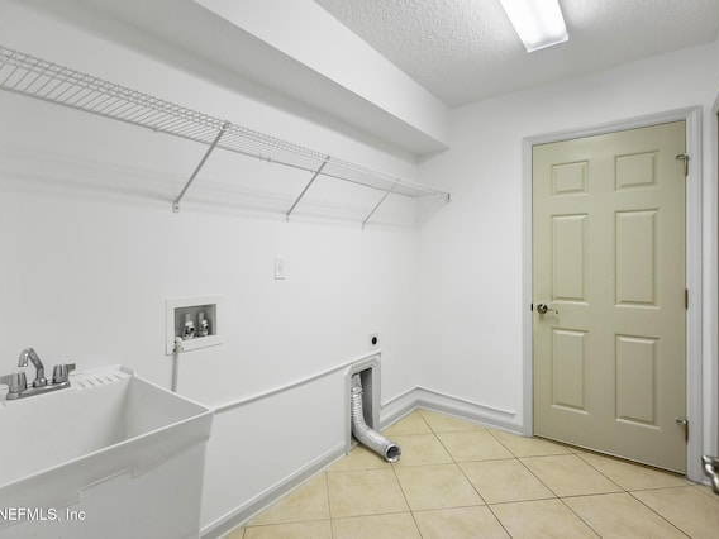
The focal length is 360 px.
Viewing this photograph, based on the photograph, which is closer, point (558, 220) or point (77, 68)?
point (77, 68)

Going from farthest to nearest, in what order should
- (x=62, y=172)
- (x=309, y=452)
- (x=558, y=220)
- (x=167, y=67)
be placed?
(x=558, y=220) > (x=309, y=452) > (x=167, y=67) > (x=62, y=172)

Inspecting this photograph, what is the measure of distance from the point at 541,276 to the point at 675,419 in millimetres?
1099

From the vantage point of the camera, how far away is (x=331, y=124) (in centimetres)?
228

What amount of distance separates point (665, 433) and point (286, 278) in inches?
95.6

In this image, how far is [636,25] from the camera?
1960 millimetres

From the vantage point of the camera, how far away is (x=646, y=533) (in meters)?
1.73

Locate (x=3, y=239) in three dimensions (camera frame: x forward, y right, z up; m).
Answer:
(1.10, -1.11, 0.09)

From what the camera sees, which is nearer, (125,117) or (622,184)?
(125,117)

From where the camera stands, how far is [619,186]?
234 cm

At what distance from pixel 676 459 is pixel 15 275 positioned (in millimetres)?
3335

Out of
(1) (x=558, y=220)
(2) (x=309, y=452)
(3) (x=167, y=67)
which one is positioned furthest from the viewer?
(1) (x=558, y=220)

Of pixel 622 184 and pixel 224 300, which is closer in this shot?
pixel 224 300

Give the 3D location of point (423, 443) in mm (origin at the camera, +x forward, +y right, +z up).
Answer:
(2563, 445, -1219)

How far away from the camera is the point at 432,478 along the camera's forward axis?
7.00 ft

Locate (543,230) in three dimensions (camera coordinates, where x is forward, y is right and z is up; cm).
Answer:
(260, 130, 27)

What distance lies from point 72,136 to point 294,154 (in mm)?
971

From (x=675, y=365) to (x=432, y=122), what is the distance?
219cm

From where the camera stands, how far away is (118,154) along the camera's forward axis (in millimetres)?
1358

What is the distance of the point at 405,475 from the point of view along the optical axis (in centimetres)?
217

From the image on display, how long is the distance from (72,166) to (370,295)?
1.85 m

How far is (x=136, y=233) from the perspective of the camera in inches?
55.4

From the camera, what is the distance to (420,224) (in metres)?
3.18
